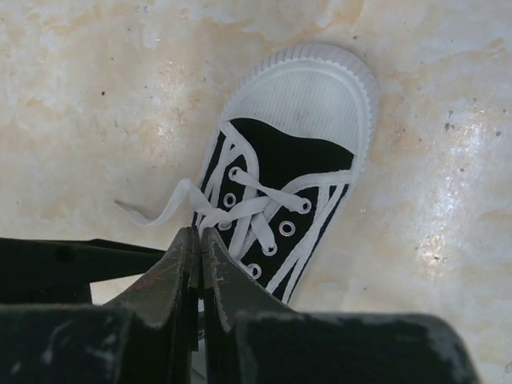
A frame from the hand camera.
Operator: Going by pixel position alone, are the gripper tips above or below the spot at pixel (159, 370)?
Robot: Above
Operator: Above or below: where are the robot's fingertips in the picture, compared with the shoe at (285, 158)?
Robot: Below
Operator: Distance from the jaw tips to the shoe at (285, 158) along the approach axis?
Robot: 61 mm
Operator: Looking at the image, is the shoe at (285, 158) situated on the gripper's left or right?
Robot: Right
